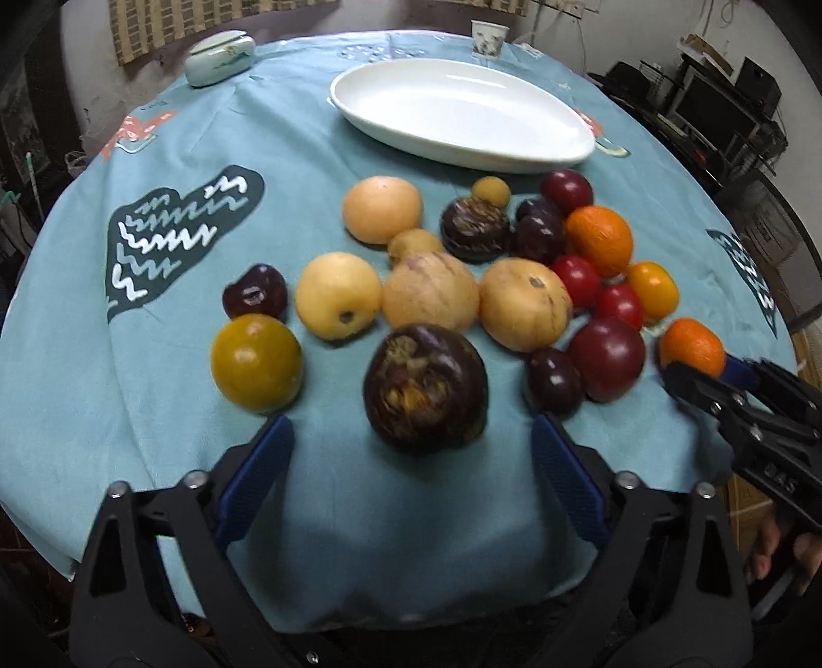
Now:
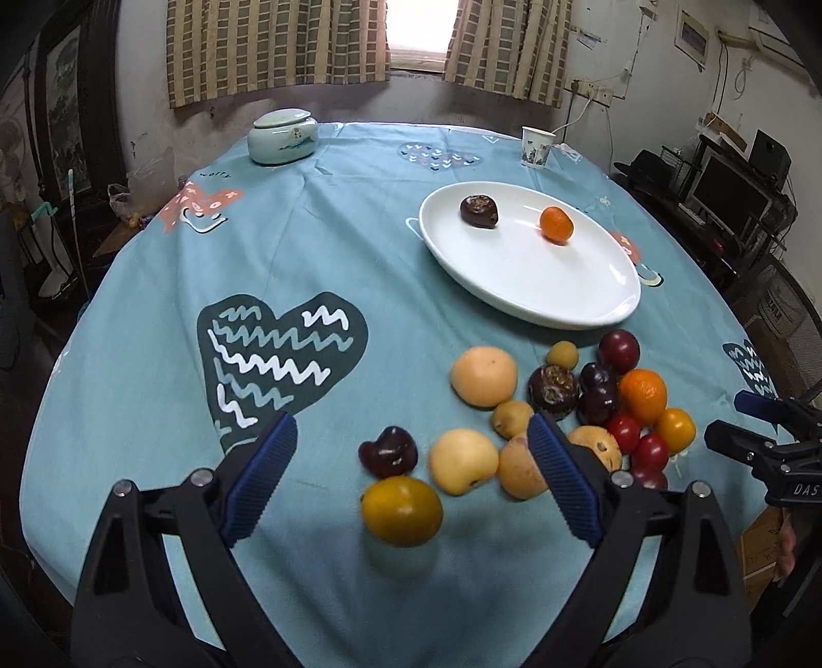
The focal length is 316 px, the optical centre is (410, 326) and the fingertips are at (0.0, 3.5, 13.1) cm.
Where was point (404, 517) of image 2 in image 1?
[243, 363]
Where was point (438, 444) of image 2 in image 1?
[304, 273]
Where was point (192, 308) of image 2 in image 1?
[110, 210]
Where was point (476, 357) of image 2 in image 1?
[368, 185]
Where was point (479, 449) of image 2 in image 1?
[349, 273]
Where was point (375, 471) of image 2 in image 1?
[234, 314]
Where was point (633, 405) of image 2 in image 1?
[584, 243]
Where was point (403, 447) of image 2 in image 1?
[265, 283]
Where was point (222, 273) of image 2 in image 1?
[145, 178]
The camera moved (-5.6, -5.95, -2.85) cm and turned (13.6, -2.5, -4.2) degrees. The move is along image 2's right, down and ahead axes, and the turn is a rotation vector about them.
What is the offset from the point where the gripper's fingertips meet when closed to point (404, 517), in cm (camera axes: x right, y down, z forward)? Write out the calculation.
Same point in image 1: (243, 363)
Lens distortion: too large to triangulate
Depth ≈ 13.0 cm
Right of the camera ≈ -0.3 cm
Down from the camera ≈ 9.0 cm
Offset = (right, down, depth) − fingertips = (-0.3, 9.0, 13.0) − (0.0, 3.5, 13.1) = (-0.3, 5.5, -0.1) cm
Would closing now pinch that exact spot? no
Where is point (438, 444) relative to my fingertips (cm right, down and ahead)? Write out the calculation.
Same point in image 1: (304, 273)
Lens distortion: small
Without the rotation = (304, 273) rotated by (-13.6, 2.5, 4.2) degrees = (322, 342)
Disparity in x = 322 − 438 = -116 px
Pixels from centre = 322 − 410 = -88 px
Depth = (focal length × move right − pixels from centre × move ahead) ÷ disparity = (316 × (-5.6) − (-88) × (-2.85)) ÷ (-116) = (-1769.6 − 250.8) ÷ (-116) = -2020.4 ÷ (-116) = 17.4 cm
Right of the camera ≈ 1.6 cm
Down from the camera ≈ 6.8 cm
Offset = (right, down, depth) − fingertips = (1.6, 6.8, 17.4) − (0.0, 3.5, 13.1) = (1.6, 3.3, 4.3) cm
Would closing now pinch that exact spot? no
